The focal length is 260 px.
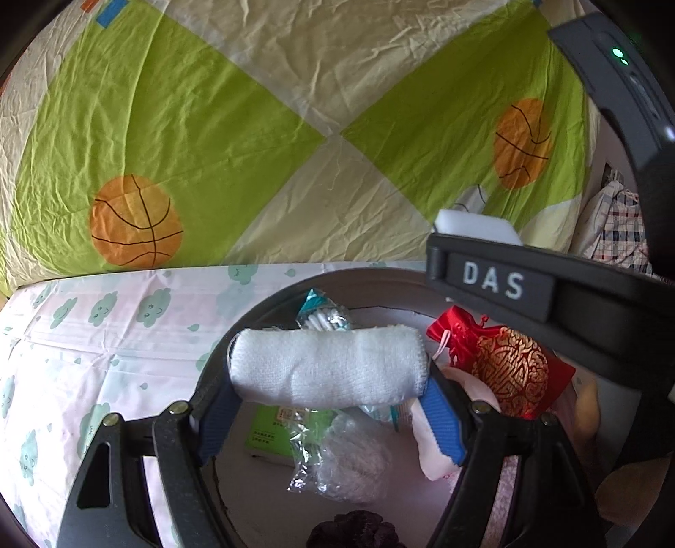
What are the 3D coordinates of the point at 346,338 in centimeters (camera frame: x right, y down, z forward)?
(0.4, 2.5, 9.9)

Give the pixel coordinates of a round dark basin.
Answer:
(281, 307)

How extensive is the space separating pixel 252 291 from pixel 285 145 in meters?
0.169

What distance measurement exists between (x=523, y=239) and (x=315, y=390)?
18.64 inches

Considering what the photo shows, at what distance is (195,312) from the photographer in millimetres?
255

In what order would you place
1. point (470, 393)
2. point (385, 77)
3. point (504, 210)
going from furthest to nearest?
1. point (504, 210)
2. point (385, 77)
3. point (470, 393)

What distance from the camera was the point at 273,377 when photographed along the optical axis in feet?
0.287

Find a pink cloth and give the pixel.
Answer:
(435,455)

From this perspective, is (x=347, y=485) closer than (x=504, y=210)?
Yes

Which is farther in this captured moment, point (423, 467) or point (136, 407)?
point (136, 407)

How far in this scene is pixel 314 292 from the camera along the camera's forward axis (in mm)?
182

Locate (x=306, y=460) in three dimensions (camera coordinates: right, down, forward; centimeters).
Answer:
(-1.5, 9.5, 10.6)

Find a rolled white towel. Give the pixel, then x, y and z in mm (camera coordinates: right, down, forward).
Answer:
(327, 367), at (-3, 34, 90)

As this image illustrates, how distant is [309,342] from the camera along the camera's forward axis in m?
0.096

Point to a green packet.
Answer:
(273, 434)

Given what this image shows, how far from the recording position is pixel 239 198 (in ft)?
0.885

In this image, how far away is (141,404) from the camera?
15.3 centimetres

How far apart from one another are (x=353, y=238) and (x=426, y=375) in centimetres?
27.4

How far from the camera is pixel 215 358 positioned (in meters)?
0.138

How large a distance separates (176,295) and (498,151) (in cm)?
47.3

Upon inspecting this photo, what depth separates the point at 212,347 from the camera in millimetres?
219
